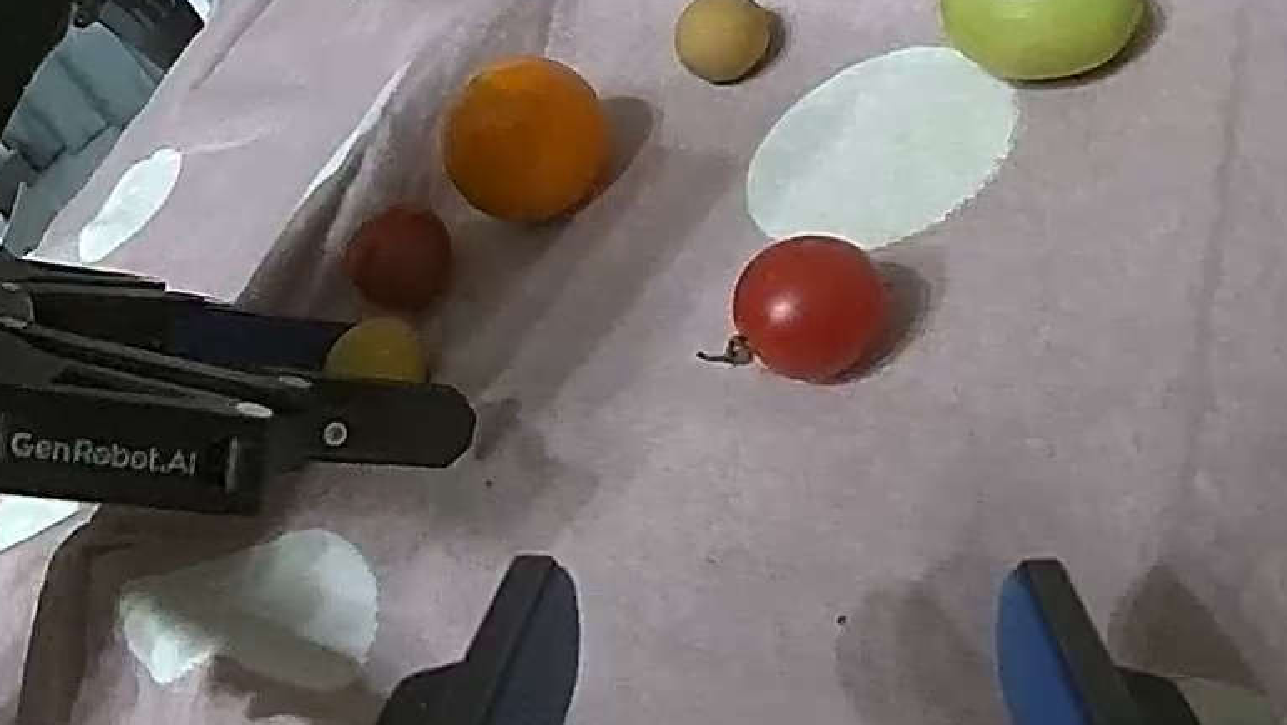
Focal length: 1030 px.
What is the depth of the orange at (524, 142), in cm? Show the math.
True size ≈ 4.4 cm
Edges: (524, 57), (524, 223)
Size in the image = 223 − 57 = 166 px
Depth = focal length × true size / size in the image = 1030 × 4.4 / 166 = 27.3 cm
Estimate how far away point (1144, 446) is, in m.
0.16
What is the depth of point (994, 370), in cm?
19.1
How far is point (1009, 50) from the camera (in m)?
0.23
